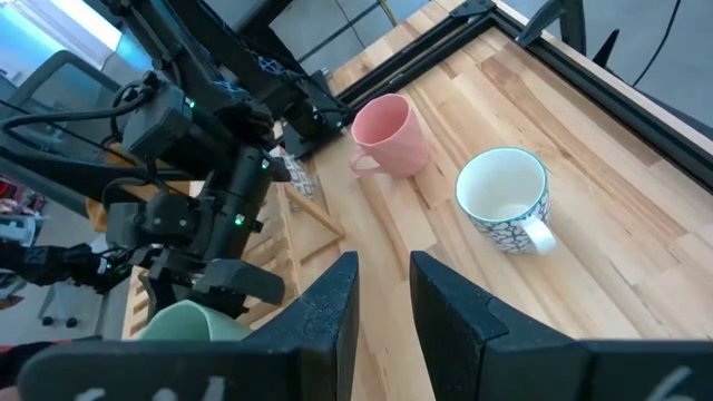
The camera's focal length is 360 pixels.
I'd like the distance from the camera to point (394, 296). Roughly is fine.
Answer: ~46 cm
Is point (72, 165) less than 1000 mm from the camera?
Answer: Yep
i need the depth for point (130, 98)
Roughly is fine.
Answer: ~31 cm
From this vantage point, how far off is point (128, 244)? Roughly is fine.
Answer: ~27 cm
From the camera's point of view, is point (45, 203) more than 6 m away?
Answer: Nope
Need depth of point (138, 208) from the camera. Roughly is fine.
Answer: ~27 cm
